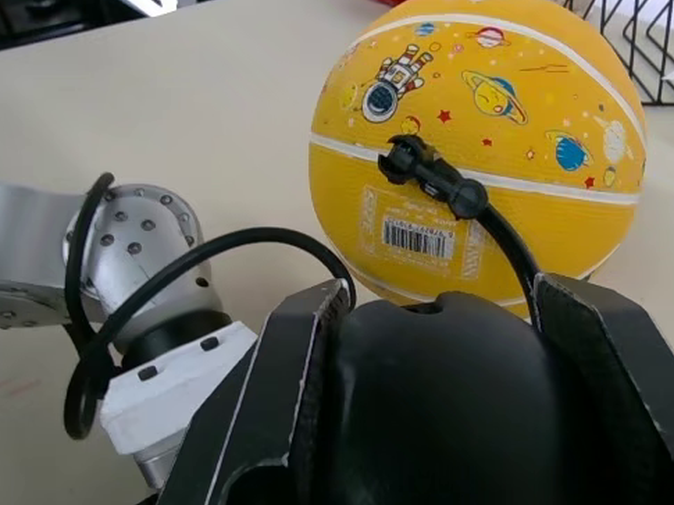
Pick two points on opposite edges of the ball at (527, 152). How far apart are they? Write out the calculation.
True size: about 15.3 cm
Endpoints: (312, 132), (644, 163)
Size in pixels = sqrt((644 - 312)^2 + (163 - 132)^2) = 333 px
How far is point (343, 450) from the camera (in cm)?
6.6
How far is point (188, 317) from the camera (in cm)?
23.9
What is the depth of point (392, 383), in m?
0.070
